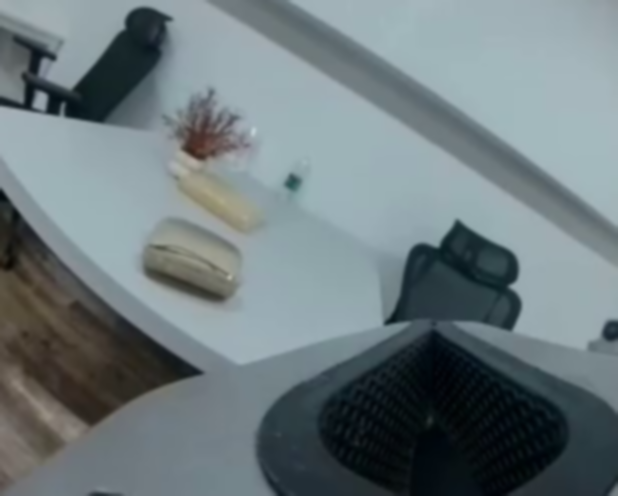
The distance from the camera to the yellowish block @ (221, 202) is 83 centimeters.
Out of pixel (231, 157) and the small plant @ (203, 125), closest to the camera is the small plant @ (203, 125).
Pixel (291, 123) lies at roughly 129 centimeters from the camera.
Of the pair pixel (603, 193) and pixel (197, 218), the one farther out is pixel (603, 193).
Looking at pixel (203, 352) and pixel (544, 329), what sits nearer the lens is pixel (203, 352).
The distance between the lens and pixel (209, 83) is 131 centimeters.
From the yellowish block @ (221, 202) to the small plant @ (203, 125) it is 21 centimeters.
